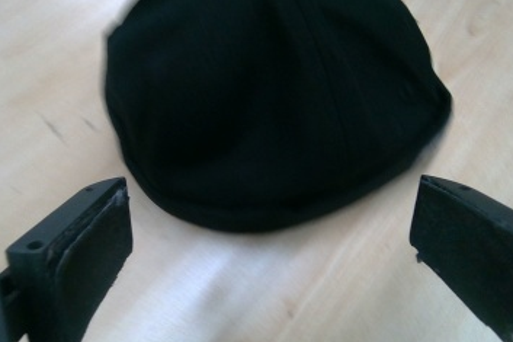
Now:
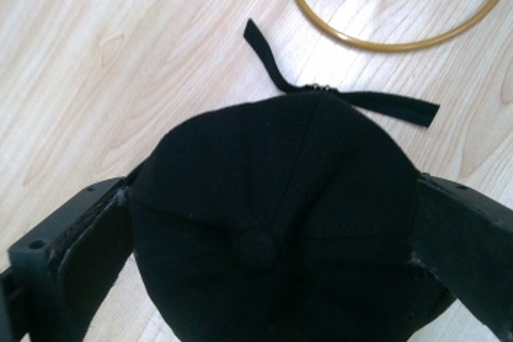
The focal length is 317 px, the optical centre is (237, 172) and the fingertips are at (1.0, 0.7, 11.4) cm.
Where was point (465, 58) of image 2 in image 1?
[436, 3]
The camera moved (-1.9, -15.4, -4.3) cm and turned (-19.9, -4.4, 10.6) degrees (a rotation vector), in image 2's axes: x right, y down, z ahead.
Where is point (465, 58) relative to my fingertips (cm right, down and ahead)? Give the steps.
In image 1: (436, 3)
Lens distortion: small
Corrected for the turn = (436, 3) rotated by (19.9, 4.4, -10.6) degrees = (491, -258)
Parallax in y = -258 − 58 = -316 px
Pixels from centre = -258 − 172 = -430 px
Depth = (focal length × move down − pixels from centre × move ahead) ÷ parallax = (317 × (-15.4) − (-430) × (-4.3)) ÷ (-316) = (-4881.8 − 1849) ÷ (-316) = -6730.8 ÷ (-316) = 21.3 cm
Right of the camera ≈ 15.6 cm
Down from the camera ≈ -7.7 cm
Offset = (right, down, depth) − fingertips = (15.6, -7.7, 21.3) − (1.0, 0.7, 11.4) = (14.6, -8.4, 9.9) cm
Is that point where the fingertips would close? no
